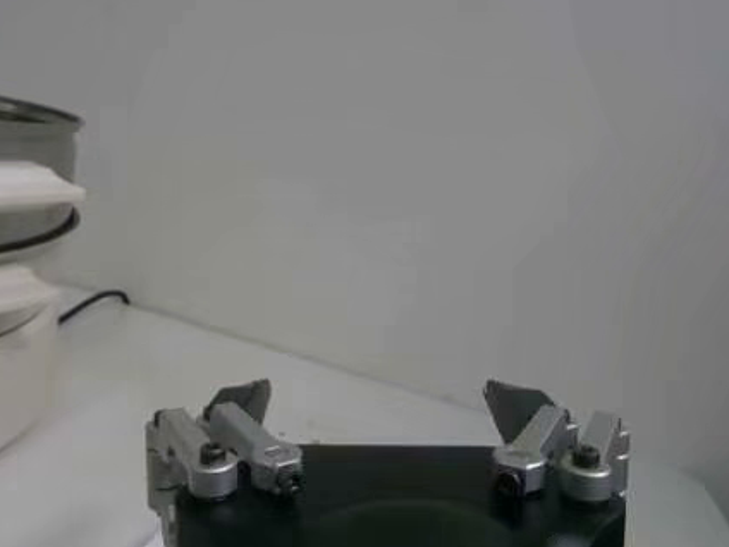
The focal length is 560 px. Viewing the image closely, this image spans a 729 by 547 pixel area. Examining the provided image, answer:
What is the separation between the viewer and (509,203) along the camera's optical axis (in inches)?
20.56

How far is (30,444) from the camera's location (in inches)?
15.57

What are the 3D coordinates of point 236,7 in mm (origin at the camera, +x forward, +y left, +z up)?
(557, 130, 268)

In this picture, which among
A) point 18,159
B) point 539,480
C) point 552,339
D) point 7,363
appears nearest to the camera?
point 539,480

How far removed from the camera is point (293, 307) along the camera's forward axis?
609 mm

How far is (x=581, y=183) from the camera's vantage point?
0.502 metres

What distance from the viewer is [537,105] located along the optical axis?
19.58 inches

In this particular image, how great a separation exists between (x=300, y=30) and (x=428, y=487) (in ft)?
1.634

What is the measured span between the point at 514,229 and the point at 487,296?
0.230 feet

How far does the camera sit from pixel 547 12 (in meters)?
0.480

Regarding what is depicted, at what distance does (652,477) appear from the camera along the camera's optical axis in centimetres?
51.6

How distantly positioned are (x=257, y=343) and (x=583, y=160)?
38.3 centimetres

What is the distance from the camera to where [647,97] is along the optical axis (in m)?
0.473

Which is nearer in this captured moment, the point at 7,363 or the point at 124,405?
the point at 7,363

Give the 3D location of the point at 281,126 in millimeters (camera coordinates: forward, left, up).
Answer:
(569, 85, 150)

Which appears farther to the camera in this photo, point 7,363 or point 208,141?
point 208,141

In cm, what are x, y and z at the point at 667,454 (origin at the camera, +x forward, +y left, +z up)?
(53.7, -28.6, -17.0)

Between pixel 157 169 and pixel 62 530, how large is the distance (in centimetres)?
39.8

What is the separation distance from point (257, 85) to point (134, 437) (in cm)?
35.3

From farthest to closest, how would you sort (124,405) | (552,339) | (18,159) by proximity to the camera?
(552,339)
(124,405)
(18,159)

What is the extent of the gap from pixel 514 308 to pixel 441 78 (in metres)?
0.227

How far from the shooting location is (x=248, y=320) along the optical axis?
2.061 ft
